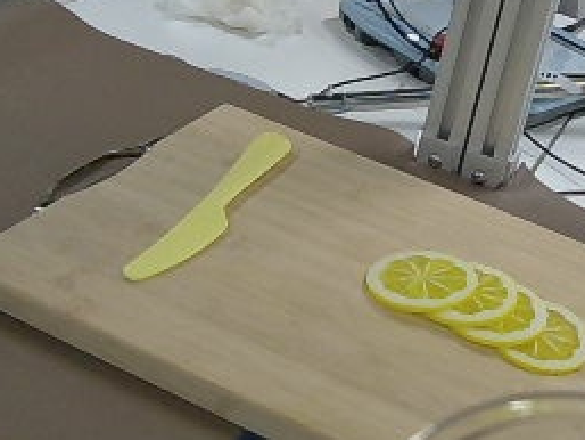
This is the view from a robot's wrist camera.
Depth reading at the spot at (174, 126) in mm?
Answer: 721
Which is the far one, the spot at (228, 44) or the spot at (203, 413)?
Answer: spot at (228, 44)
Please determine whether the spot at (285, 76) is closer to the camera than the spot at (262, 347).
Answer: No.
